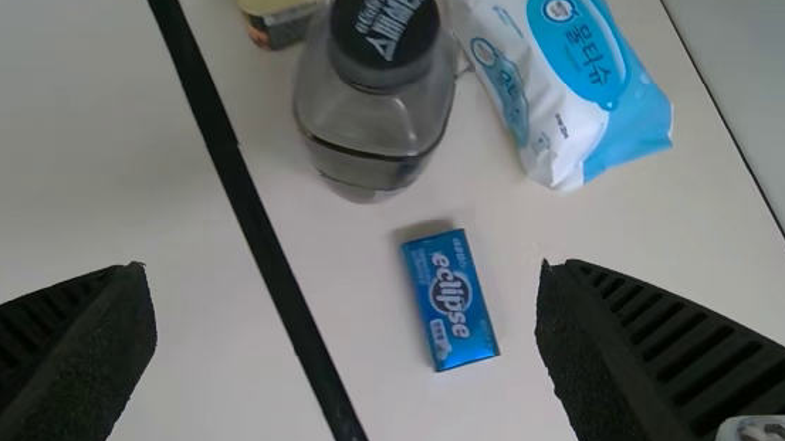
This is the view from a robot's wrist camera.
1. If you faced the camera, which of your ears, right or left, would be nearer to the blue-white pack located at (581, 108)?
left
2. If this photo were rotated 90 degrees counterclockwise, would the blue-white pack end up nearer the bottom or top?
top
